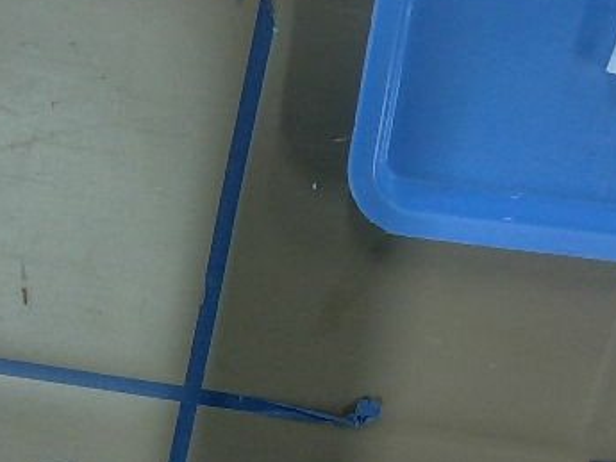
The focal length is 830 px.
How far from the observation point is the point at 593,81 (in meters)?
0.451

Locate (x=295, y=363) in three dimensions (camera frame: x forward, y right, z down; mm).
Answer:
(486, -7, 76)

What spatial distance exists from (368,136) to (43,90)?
0.172m

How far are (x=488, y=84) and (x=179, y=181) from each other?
17.5 cm

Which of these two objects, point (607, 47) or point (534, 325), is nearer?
point (607, 47)

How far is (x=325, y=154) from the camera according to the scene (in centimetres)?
45.0

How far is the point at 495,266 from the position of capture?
47.9cm

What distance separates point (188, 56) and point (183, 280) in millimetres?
126

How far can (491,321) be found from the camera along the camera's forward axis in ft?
1.606

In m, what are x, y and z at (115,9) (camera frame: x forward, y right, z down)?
(0.417, -0.100, -0.114)

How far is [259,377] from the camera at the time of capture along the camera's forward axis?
19.18 inches

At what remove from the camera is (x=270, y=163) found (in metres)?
0.449

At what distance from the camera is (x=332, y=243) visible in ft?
1.529

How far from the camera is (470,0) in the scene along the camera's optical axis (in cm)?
43.1

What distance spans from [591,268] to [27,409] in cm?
33.6

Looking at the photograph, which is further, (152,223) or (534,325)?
(534,325)
